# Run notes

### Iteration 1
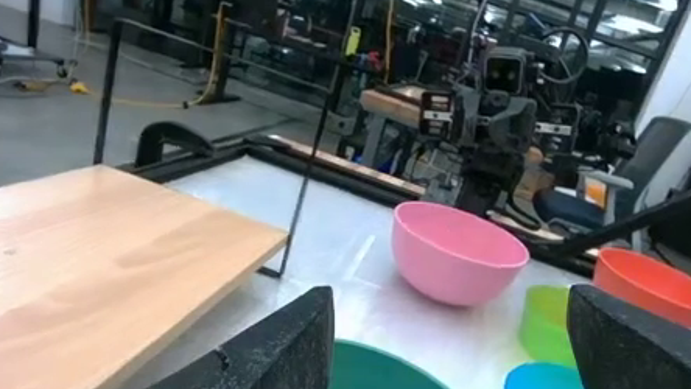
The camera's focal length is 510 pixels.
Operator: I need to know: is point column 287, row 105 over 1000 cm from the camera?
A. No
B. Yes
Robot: A. No

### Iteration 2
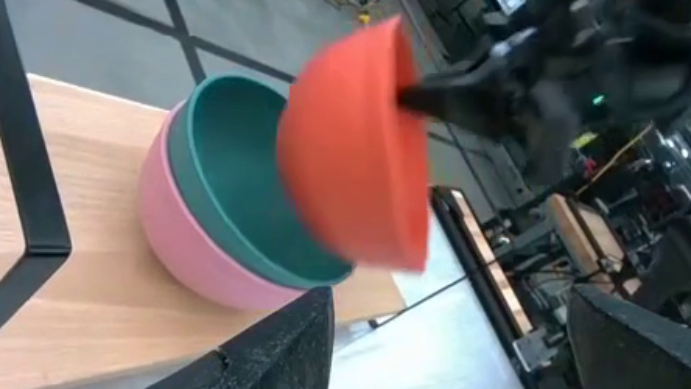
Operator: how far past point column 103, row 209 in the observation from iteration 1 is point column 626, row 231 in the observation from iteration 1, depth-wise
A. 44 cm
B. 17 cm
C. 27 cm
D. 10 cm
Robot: C. 27 cm
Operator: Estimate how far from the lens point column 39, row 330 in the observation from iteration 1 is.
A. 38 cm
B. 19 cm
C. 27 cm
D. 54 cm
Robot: C. 27 cm

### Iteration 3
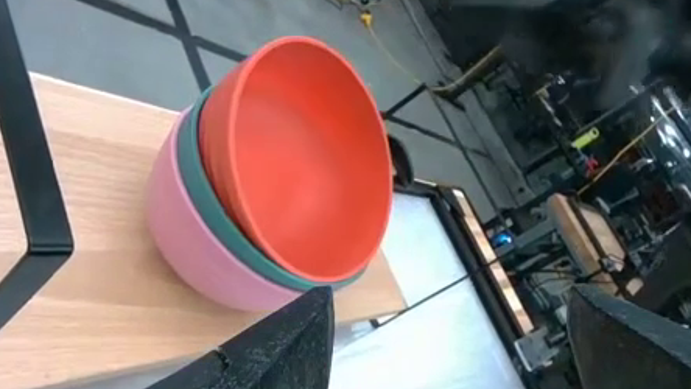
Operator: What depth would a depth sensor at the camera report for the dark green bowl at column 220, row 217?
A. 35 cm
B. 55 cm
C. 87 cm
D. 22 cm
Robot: D. 22 cm
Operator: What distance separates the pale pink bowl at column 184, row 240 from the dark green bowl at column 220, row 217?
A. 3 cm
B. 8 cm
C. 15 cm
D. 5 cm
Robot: A. 3 cm
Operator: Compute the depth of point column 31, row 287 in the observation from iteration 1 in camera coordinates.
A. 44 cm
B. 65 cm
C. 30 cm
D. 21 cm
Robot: C. 30 cm
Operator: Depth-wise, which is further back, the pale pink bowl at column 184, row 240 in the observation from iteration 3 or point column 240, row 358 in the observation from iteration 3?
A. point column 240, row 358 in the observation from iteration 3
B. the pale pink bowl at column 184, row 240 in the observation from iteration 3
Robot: B. the pale pink bowl at column 184, row 240 in the observation from iteration 3

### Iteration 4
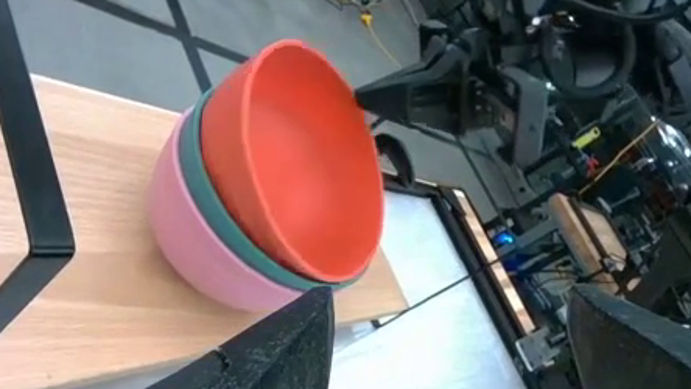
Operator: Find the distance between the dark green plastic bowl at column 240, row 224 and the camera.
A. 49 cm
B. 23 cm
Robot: B. 23 cm
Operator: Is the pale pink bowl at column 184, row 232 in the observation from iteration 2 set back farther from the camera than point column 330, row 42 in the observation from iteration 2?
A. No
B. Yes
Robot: A. No
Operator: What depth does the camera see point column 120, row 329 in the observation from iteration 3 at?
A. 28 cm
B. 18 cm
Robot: A. 28 cm

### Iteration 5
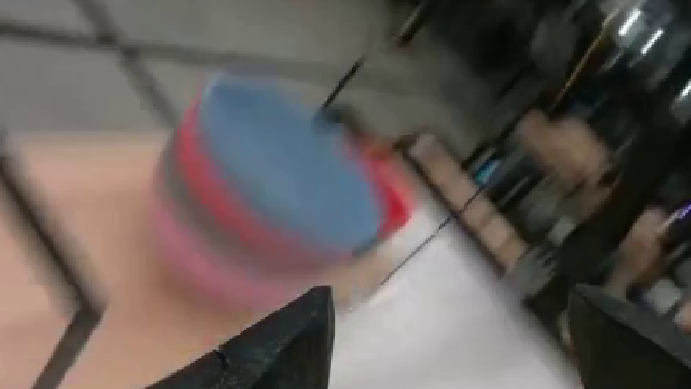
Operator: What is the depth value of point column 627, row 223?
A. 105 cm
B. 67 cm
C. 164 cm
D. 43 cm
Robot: B. 67 cm
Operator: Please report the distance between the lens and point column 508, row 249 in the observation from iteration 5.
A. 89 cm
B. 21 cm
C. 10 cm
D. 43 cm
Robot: A. 89 cm
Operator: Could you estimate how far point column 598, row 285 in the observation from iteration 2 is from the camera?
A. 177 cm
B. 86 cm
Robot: A. 177 cm
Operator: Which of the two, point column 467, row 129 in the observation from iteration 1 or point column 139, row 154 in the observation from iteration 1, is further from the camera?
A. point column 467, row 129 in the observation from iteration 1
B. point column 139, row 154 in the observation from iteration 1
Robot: B. point column 139, row 154 in the observation from iteration 1
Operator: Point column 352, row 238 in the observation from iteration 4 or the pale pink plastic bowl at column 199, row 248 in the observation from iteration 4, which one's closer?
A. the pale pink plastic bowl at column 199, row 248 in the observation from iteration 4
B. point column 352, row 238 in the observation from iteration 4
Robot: A. the pale pink plastic bowl at column 199, row 248 in the observation from iteration 4
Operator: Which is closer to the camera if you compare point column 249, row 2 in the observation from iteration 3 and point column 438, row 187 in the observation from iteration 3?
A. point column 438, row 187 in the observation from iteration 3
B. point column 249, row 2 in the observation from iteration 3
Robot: A. point column 438, row 187 in the observation from iteration 3
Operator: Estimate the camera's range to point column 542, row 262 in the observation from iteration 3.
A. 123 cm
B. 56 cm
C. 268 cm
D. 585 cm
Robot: C. 268 cm
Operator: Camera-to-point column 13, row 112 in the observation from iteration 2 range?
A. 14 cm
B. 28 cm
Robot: A. 14 cm
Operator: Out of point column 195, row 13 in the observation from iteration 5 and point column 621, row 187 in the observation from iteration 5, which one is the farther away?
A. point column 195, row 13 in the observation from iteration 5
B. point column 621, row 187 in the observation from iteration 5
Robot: A. point column 195, row 13 in the observation from iteration 5
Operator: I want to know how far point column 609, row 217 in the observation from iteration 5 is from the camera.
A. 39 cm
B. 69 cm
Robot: B. 69 cm
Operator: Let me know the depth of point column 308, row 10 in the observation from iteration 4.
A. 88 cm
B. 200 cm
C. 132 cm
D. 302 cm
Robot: D. 302 cm
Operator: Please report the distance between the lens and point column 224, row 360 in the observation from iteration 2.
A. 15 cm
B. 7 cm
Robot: B. 7 cm
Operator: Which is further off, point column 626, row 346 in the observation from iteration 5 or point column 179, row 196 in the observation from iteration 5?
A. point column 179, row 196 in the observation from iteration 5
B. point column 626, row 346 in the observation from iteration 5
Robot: A. point column 179, row 196 in the observation from iteration 5
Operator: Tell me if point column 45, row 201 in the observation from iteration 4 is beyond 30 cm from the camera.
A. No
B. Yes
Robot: A. No
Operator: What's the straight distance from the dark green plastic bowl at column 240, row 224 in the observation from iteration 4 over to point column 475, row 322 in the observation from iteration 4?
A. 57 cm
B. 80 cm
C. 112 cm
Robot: A. 57 cm
